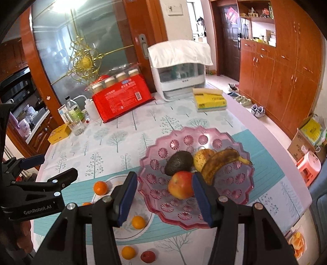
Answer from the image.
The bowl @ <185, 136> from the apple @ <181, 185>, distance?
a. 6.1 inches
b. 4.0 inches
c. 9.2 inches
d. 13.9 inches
a
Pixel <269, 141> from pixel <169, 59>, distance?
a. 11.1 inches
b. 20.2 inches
b
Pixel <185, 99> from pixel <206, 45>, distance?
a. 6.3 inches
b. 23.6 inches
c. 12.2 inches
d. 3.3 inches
c
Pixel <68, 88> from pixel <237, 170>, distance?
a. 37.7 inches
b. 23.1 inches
a
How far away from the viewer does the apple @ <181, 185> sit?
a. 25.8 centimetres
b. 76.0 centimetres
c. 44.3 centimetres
a
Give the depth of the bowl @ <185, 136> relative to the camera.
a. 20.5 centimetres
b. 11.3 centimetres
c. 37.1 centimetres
c
